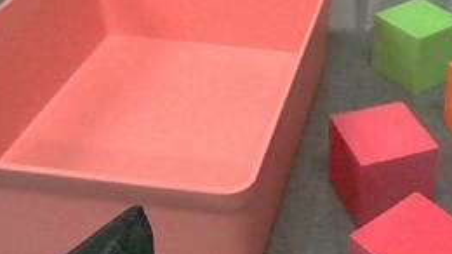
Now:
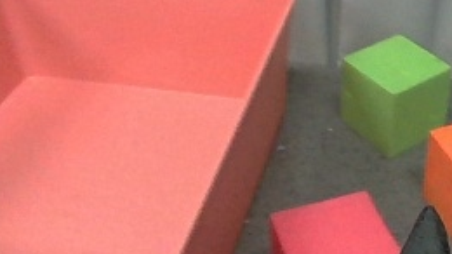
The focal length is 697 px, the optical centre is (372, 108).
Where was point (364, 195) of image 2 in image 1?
[401, 104]
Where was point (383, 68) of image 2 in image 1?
[409, 20]
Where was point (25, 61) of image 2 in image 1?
[108, 22]
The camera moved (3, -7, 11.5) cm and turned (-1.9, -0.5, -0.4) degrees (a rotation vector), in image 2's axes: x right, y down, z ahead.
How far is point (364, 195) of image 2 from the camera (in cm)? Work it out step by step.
Same point in image 1: (401, 104)
Lens distortion: small
With the camera's turn undone = (401, 104) rotated by (1.9, 0.5, 0.4) degrees = (407, 81)
Disparity in y = 81 - 195 = -114 px
Pixels from centre = 81 - 108 = -27 px
Depth = (focal length * move down - pixels from centre * move ahead) / disparity = (697 * (-7) - (-27) * 11.5) / (-114) = (-4879 - (-310.5)) / (-114) = -4568.5 / (-114) = 40.1 cm
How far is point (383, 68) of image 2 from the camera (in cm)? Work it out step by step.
Same point in image 1: (409, 20)
Lens distortion: small
With the camera's turn undone = (409, 20) rotated by (1.9, 0.5, 0.4) degrees = (416, -3)
Disparity in y = -3 - 68 = -71 px
Pixels from centre = -3 - 108 = -111 px
Depth = (focal length * move down - pixels from centre * move ahead) / disparity = (697 * (-7) - (-111) * 11.5) / (-71) = (-4879 - (-1276.5)) / (-71) = -3602.5 / (-71) = 50.7 cm
